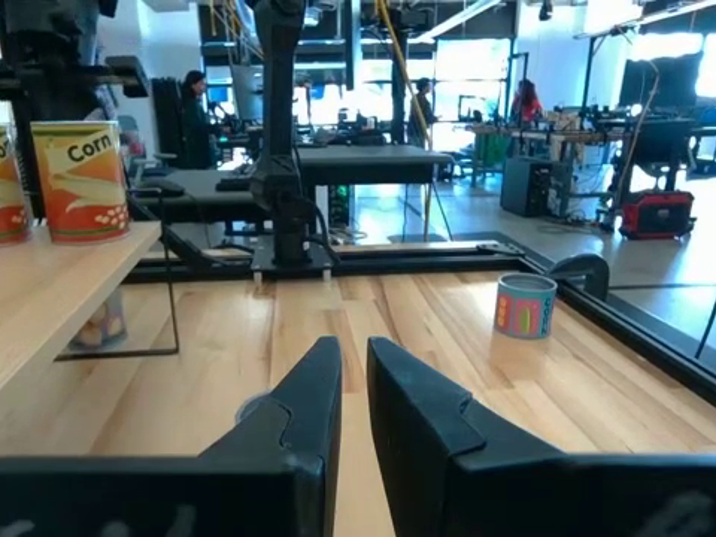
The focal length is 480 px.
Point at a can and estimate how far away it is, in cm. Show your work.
Pixel: (75, 143)
Edge pixels: (41, 186), (122, 174)
Span in the image = sqrt((122 - 41)^2 + (186 - 174)^2) = 82 px
Actual span: about 6.4 cm
Distance = focal length * actual span / span in the image = 480 * 6.4 / 82 = 37.5 cm
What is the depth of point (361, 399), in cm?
44.2
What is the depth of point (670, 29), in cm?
435.1
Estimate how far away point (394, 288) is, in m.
0.717
